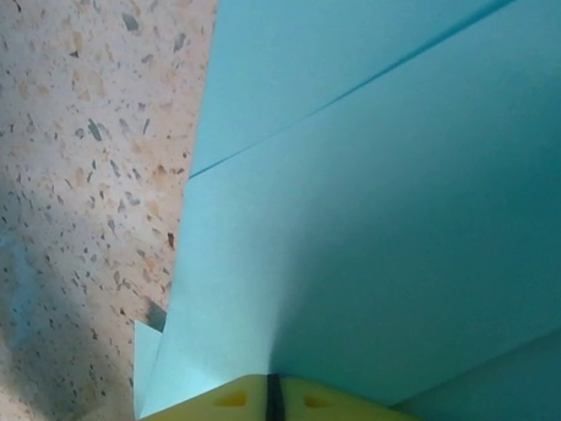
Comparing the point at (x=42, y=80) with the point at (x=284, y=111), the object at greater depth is the point at (x=42, y=80).
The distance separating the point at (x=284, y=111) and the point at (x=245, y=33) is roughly 13 millimeters.
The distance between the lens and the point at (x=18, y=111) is 120 millimeters.
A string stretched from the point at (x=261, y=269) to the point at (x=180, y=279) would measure 21 millimeters.
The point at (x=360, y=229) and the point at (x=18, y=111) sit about 95 millimeters from each other.
